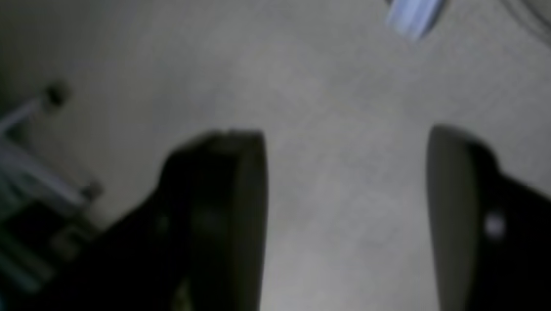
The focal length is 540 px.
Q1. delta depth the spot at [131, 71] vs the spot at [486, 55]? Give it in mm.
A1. About 290 mm

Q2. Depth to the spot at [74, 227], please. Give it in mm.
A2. About 1026 mm

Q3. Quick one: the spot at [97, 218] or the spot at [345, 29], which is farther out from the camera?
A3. The spot at [97, 218]

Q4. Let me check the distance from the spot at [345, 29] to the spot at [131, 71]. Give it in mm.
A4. About 395 mm

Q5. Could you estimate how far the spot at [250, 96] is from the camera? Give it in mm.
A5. About 829 mm

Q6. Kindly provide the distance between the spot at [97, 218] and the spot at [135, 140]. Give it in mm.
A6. About 178 mm

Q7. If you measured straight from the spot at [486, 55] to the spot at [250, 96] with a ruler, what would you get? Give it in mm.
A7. About 354 mm

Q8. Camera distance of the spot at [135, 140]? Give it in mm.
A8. About 995 mm

